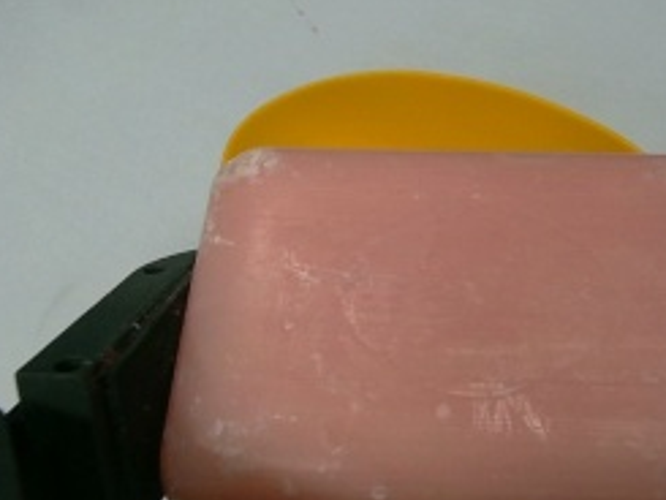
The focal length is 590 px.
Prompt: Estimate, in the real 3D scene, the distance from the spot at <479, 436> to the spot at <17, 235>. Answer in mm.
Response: 231 mm

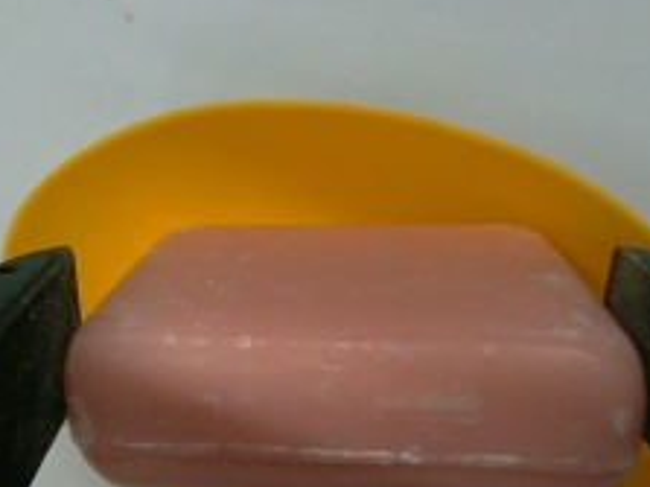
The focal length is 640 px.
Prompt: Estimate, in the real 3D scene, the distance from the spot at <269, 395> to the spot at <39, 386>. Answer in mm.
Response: 31 mm

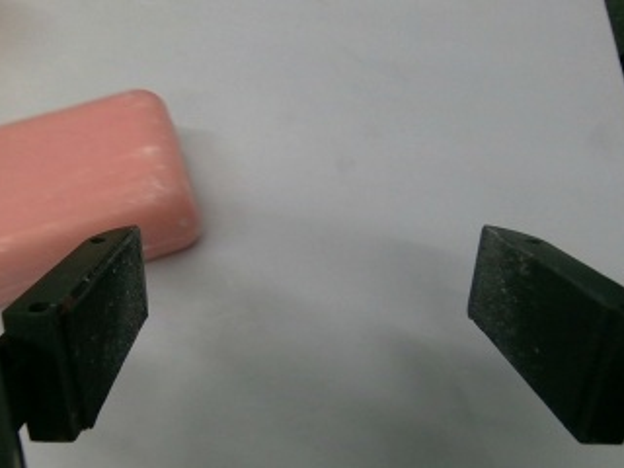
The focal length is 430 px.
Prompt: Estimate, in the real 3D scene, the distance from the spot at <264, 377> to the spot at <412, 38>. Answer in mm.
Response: 159 mm

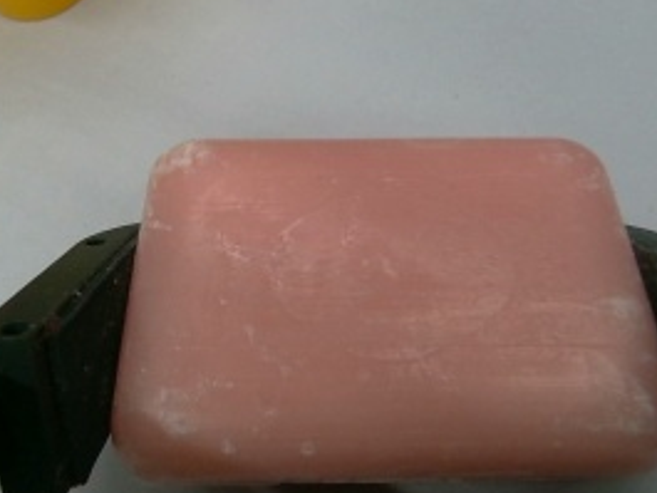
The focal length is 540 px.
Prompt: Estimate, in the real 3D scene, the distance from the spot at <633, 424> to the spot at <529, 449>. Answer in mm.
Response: 13 mm

